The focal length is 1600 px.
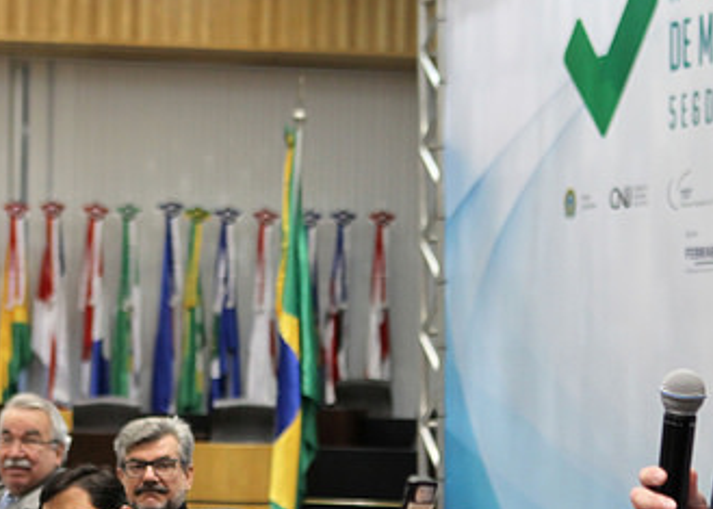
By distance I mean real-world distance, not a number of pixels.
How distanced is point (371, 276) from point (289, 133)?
418cm

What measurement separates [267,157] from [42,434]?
7.77m

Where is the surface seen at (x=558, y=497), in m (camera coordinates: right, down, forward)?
(0.83, 1.00, 6.54)

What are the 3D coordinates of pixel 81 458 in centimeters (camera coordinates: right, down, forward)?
(-169, 125, 979)

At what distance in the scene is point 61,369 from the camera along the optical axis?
12.4m

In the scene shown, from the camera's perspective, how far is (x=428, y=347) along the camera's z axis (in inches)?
302

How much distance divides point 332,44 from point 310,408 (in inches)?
191

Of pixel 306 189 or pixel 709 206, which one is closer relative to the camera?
pixel 709 206

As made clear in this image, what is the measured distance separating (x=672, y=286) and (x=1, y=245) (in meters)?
8.11

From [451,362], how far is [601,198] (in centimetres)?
148

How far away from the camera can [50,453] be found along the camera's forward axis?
5596 millimetres

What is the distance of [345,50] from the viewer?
1257cm

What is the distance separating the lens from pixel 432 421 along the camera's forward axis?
7.84 meters

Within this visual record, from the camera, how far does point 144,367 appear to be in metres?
12.7

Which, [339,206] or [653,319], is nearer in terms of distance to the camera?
[653,319]

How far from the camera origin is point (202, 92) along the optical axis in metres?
13.2

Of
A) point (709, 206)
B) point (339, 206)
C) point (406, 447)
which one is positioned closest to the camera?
point (709, 206)

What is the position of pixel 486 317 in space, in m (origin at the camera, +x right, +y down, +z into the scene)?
(0.59, 0.28, 7.25)

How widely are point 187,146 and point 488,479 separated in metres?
6.59

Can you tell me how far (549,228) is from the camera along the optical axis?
6.73 metres

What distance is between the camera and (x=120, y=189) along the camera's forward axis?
13.0 metres

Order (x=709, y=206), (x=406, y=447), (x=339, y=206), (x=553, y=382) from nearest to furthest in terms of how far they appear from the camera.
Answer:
(x=709, y=206) → (x=553, y=382) → (x=406, y=447) → (x=339, y=206)

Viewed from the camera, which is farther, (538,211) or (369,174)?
(369,174)
